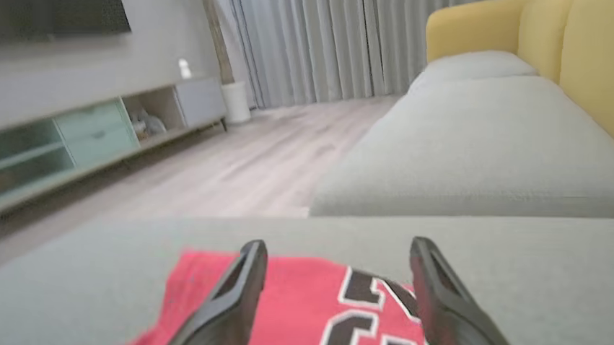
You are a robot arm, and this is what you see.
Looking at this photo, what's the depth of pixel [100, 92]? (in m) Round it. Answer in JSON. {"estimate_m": 2.6}
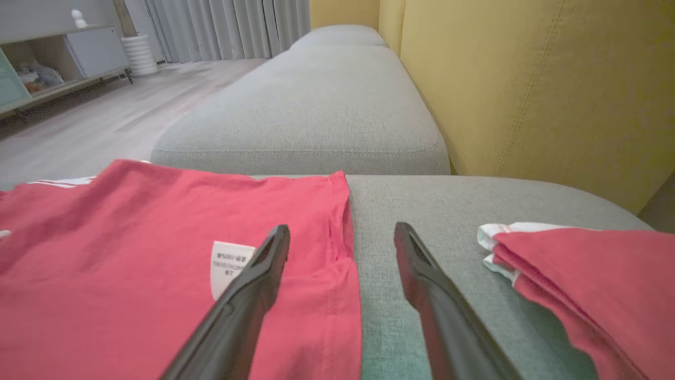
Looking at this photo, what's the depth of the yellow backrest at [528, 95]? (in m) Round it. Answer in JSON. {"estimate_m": 0.3}
